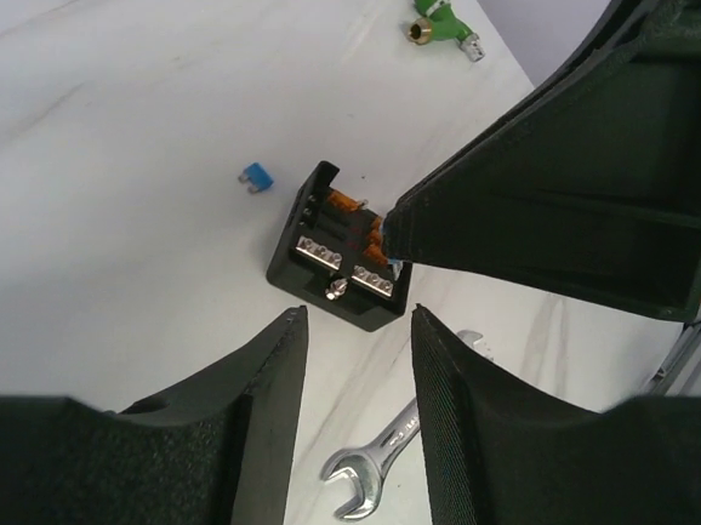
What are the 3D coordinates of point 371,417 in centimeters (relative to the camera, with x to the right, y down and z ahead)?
(1.3, 9.5, 29.2)

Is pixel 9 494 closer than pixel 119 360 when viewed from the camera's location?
Yes

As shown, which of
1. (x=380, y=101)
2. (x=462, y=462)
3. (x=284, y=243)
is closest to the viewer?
(x=462, y=462)

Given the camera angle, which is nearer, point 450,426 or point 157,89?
point 450,426

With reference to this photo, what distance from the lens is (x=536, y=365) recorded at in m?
0.390

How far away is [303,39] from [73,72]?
0.199 metres

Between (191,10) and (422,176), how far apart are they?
0.229 m

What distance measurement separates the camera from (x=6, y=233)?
233 millimetres

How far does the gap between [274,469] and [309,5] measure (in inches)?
17.59

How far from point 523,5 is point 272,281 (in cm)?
57.6

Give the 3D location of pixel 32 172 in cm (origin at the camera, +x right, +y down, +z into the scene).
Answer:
(-16.9, -4.8, 25.2)

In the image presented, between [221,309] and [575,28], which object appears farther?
[575,28]

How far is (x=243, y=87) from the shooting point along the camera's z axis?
1.165 feet

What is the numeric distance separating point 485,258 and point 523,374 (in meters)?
0.279

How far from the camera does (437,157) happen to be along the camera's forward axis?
0.444 meters

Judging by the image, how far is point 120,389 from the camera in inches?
9.05

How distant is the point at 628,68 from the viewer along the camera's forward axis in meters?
0.106

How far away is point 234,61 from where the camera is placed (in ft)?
1.189

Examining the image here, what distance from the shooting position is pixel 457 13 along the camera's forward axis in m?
0.604

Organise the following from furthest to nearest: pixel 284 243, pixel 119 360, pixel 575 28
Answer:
pixel 575 28 → pixel 284 243 → pixel 119 360

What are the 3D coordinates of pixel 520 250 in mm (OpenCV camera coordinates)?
(47, -3, 130)

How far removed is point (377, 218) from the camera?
32.6cm

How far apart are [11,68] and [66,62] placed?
0.030 meters
